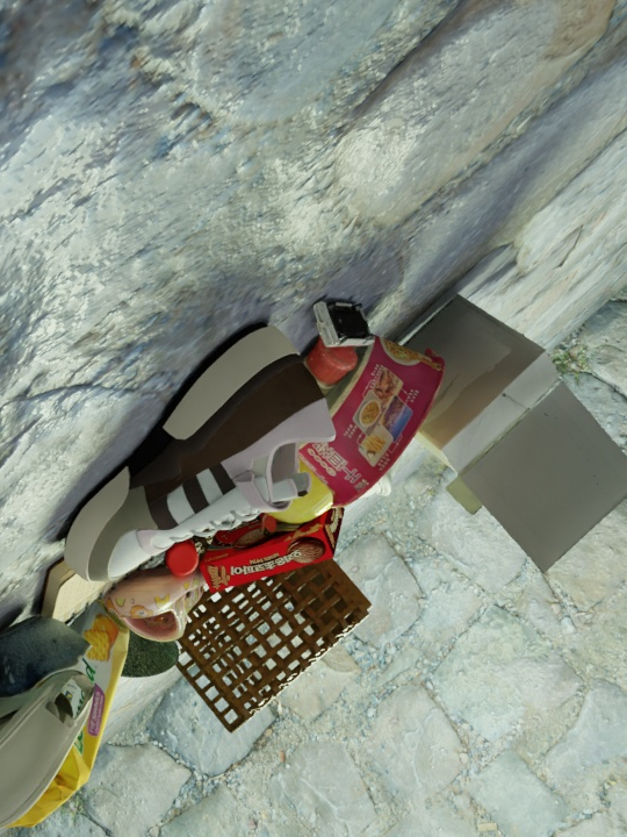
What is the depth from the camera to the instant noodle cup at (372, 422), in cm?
104.6
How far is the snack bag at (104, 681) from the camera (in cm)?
118.2
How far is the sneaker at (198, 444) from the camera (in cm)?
86.6
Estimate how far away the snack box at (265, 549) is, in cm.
126.3
